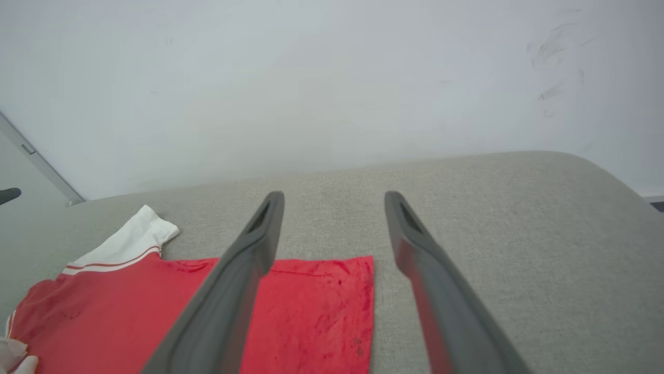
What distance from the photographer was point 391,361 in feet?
0.640

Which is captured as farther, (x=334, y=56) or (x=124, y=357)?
(x=334, y=56)

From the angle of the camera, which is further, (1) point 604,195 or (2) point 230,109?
(2) point 230,109

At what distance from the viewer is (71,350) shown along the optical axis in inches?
9.66

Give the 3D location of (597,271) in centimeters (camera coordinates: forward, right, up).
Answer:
(21.8, 24.2, -8.0)

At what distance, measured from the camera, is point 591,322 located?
7.40 inches

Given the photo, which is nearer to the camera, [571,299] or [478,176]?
[571,299]

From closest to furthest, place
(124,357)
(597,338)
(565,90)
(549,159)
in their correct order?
(597,338) → (124,357) → (549,159) → (565,90)

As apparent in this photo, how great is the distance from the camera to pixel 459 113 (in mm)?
535

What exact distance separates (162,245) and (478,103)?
0.625 metres

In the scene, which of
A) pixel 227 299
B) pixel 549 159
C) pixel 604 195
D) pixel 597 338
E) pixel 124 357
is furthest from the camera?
pixel 549 159

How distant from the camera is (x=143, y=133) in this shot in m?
0.673

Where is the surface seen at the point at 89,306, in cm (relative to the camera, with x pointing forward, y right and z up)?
(28.9, -29.0, -14.7)

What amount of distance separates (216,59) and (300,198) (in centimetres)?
37.4

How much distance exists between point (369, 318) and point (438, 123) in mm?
465

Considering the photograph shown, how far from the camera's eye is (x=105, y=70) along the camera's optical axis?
1.879 feet

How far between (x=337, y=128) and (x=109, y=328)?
504mm

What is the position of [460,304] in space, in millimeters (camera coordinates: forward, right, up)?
(61, 31, -29)

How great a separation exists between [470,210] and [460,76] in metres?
0.323

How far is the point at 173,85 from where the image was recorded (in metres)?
0.577

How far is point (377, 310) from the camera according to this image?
22.7 cm

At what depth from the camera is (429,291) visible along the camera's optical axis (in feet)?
0.216

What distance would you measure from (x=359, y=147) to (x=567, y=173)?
1.254 feet
